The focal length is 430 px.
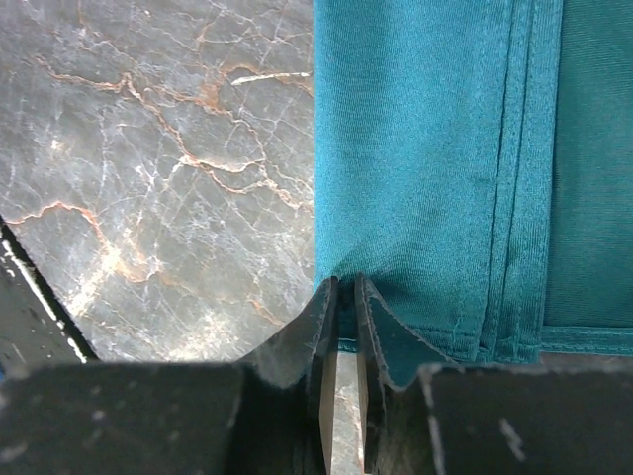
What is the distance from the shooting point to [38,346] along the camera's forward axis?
0.238m

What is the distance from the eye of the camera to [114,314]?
0.212m

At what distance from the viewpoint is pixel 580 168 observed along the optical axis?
0.387 ft

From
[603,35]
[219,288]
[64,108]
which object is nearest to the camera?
[603,35]

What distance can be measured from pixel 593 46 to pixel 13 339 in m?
0.298

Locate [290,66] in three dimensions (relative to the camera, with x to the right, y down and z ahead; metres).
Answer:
(-0.009, -0.063, 0.160)

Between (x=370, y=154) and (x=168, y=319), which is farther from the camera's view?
(x=168, y=319)

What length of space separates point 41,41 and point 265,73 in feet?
0.421

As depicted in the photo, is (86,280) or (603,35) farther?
(86,280)

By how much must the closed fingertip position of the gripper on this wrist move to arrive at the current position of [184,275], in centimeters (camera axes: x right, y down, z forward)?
(-6.8, -0.1, 4.2)

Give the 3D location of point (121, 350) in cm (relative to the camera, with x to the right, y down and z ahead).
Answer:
(-9.3, 5.4, 21.2)

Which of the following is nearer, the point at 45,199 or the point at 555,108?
the point at 555,108

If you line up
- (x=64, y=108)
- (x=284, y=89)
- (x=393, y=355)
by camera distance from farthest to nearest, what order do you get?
(x=64, y=108) > (x=284, y=89) > (x=393, y=355)

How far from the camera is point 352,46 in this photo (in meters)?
0.141

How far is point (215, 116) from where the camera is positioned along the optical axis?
0.579 ft

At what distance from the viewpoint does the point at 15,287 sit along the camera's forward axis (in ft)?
0.792

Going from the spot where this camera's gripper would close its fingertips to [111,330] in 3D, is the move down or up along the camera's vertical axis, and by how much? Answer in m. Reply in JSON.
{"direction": "down", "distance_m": 0.027}

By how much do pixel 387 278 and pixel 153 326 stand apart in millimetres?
117

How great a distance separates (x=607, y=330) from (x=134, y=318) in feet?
0.630

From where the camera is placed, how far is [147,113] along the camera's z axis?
0.191 m

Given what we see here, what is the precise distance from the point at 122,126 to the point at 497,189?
0.535 ft

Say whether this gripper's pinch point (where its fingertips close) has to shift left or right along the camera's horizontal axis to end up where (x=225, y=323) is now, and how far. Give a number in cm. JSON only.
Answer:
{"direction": "left", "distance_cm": 4.9}

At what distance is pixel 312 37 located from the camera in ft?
0.509

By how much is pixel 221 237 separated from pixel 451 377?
156 millimetres

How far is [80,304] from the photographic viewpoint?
0.221 m

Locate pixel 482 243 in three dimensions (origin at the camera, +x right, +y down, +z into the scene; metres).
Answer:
(0.052, 0.002, 0.129)

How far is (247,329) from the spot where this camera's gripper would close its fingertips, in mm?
53
